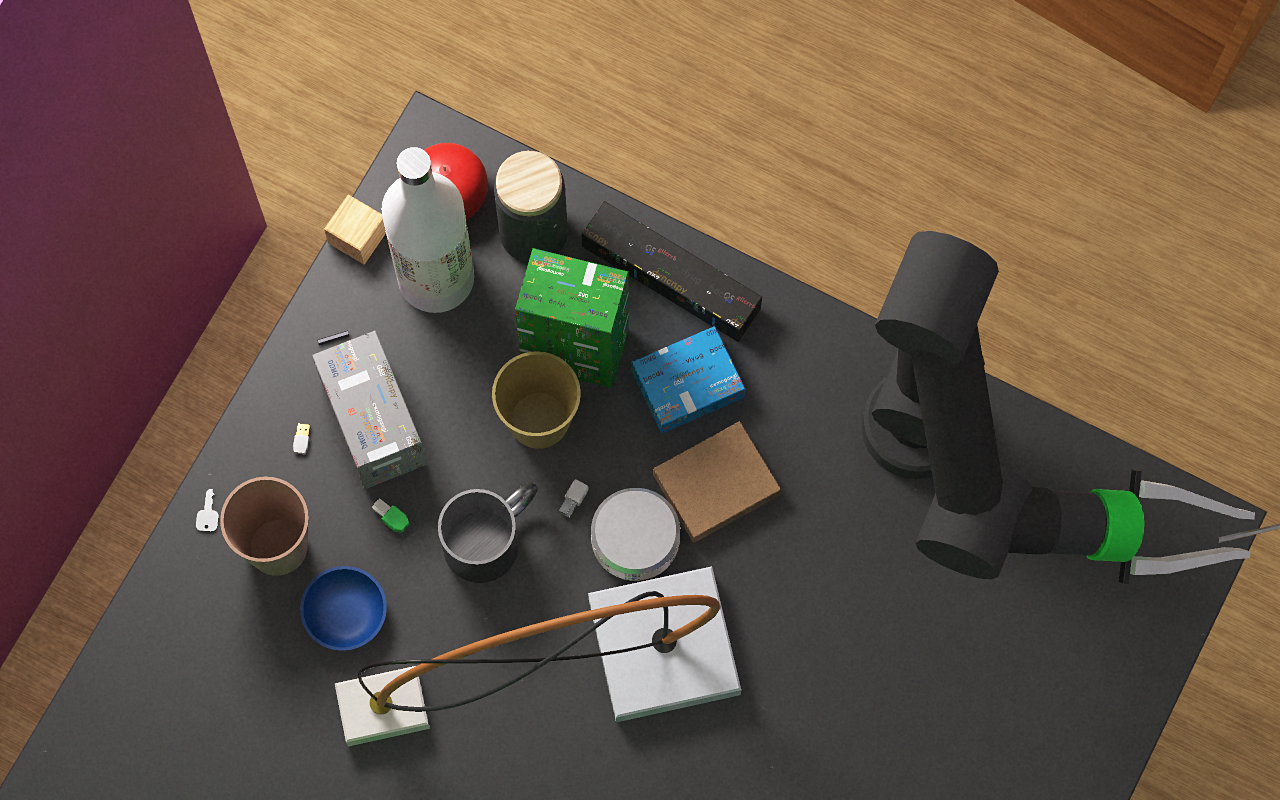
Camera-to-can at 635,534 range (feet)? A rough figure will do. Use a full sentence.
Seen from the camera, the can at 635,534 lies at a depth of 9 feet.
Looking at this photo, what's the depth of the point at 472,198 (feet)? A rough figure will do. Use a full sentence.
The range from the camera to the point at 472,198 is 9 feet.
Compute the depth of the box at 574,314 in camera coordinates. In feet, please. A rough figure will do. Use a full sentence.
The camera is separated from the box at 574,314 by 9 feet.
Depth estimate for the point at 732,434, please. In feet, please. A rough figure will do. Use a full sentence.
From the viewpoint of this photo, the point at 732,434 is 9 feet away.
Give me the direct distance from the point at 603,259 to the can at 635,534. In feet, please. A rough figure will do. Use a full sentence.
The distance from the point at 603,259 to the can at 635,534 is 1 foot.
What's the depth of the point at 271,306 in this frame (feet)? A rough figure will do. Use a full sentence.
From the lens, the point at 271,306 is about 12 feet away.
Distance between the point at 1180,24 and the box at 574,314 please
In feet, please. A rough figure will do. Use a full sentence.
Between the point at 1180,24 and the box at 574,314, the distance is 5 feet.
Tell me which of the point at 603,259 and the point at 1180,24 sits nearer to the lens. Use a full sentence.
Weighing the point at 603,259 against the point at 1180,24 for camera distance, the nearer is the point at 603,259.
